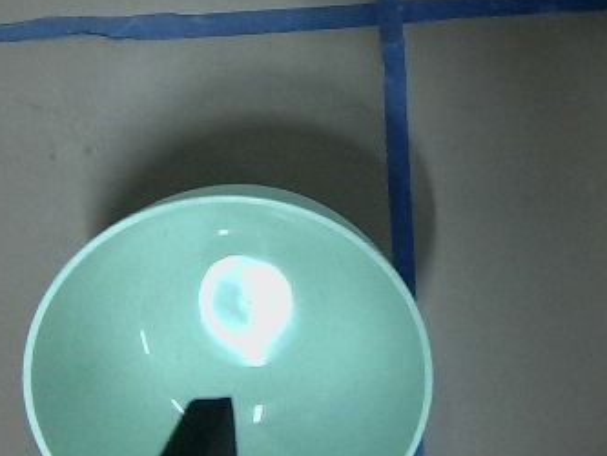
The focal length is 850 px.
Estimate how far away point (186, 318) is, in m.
0.369
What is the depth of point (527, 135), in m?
0.377
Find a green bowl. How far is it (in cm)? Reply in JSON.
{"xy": [237, 292], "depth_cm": 37.0}
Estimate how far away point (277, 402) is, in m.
0.377
